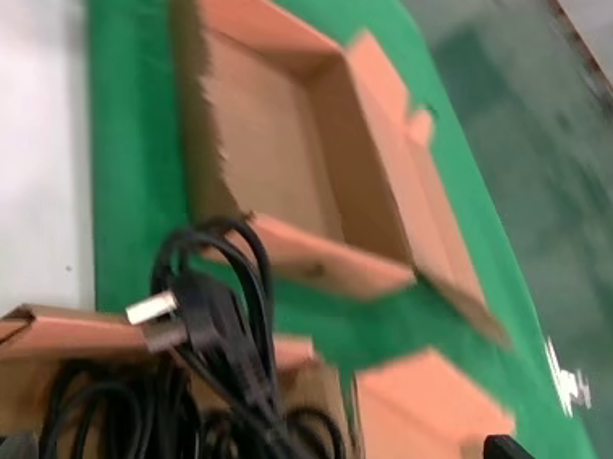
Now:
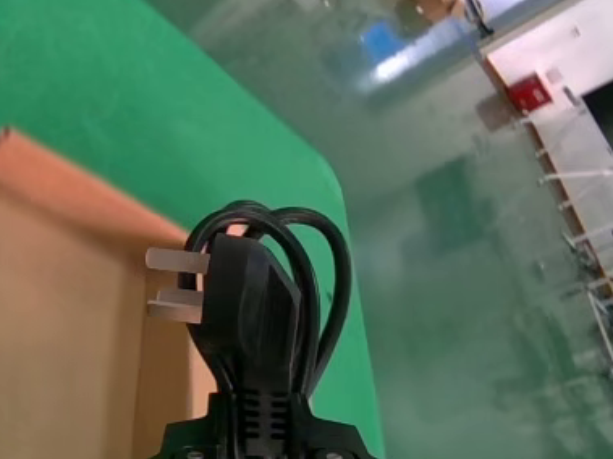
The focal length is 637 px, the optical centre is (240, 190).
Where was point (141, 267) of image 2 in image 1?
[302, 79]
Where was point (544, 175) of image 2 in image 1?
[555, 21]
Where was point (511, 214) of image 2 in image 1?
[531, 66]
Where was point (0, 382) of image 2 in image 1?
[246, 157]
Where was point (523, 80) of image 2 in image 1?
out of view
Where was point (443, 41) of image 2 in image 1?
out of view
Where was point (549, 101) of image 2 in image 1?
out of view
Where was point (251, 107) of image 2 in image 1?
out of view
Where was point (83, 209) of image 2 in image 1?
[257, 29]
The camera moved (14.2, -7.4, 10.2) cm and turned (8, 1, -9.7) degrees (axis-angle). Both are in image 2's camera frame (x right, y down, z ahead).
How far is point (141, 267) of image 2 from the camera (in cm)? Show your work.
In image 1: (302, 79)
Lens distortion: small
Without the rotation = (302, 79) rotated by (-8, -1, 9.7) degrees = (300, 180)
Disparity in x = 300 - 141 = 159 px
Pixels from centre = 300 - 240 = 60 px
Depth = (focal length · move right - pixels from centre · move ahead) / disparity = (637 · 14.2 - 60 · 10.2) / 159 = (9045.4 - 612) / 159 = 8433.4 / 159 = 53.0 cm
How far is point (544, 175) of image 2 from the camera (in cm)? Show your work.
In image 1: (555, 21)
Lens distortion: small
Without the rotation = (555, 21) rotated by (-8, -1, 9.7) degrees = (551, 166)
Disparity in y = 166 - 175 = -9 px, too small to triangulate
Depth ≈ 655.1 cm
